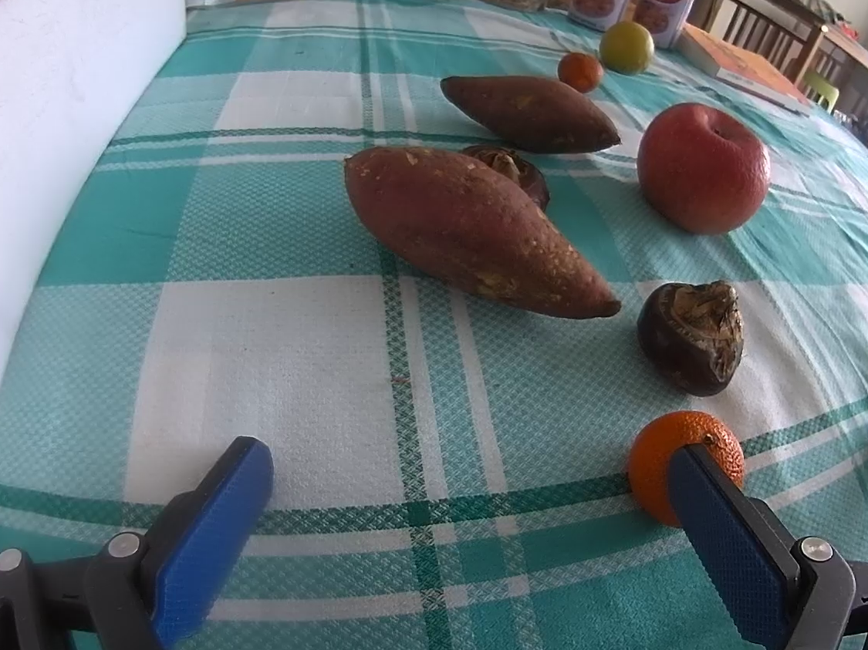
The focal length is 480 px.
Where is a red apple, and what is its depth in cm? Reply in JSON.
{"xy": [705, 170], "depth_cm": 18.4}
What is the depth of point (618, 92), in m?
0.330
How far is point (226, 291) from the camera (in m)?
0.141
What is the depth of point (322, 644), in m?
0.085
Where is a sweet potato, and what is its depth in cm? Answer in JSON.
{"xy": [444, 211], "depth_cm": 13.7}
